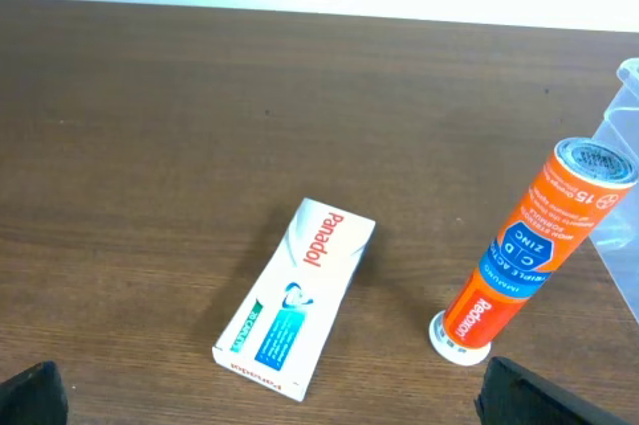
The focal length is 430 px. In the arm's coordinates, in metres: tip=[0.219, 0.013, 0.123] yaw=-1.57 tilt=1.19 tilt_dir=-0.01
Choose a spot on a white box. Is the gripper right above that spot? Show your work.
White box: at (268, 347)
Spot straight below the gripper: below the image
Error right in the image ≈ 0.000 m
Error up in the image ≈ 0.063 m
Image right, in the arm's axes = (cos(yaw), sin(yaw)) = (cos(-1.57), sin(-1.57)) = (0.001, -1.000)
Image up, in the arm's axes = (-sin(yaw), cos(yaw)) = (1.000, 0.001)
Move = error right * image right + error up * image up = 0.000 * (0.001, -1.000) + 0.063 * (1.000, 0.001) = (0.063, 0.000) m
Goal = tip + move = (0.219, 0.013) + (0.063, 0.000) = (0.282, 0.013) m
Distance to move = sqrt(0.063^2 + 0.000^2) = 0.063 m
Lined up (within 0.02 m)? 0.063 >= 0.02, so no
